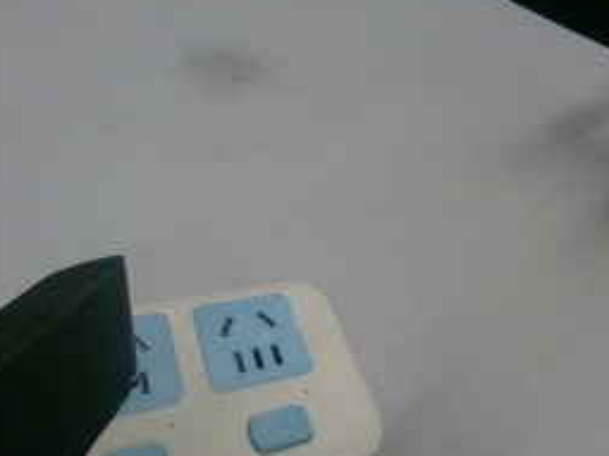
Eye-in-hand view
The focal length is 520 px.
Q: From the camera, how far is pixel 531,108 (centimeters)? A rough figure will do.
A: ~40 cm
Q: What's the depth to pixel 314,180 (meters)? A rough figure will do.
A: ~0.29 m
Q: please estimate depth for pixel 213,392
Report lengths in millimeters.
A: ~162 mm
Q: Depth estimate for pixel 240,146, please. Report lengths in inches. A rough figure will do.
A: ~12 in
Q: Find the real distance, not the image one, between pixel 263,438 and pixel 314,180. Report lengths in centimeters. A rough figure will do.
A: ~16 cm
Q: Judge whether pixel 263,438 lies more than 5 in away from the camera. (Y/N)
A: Y
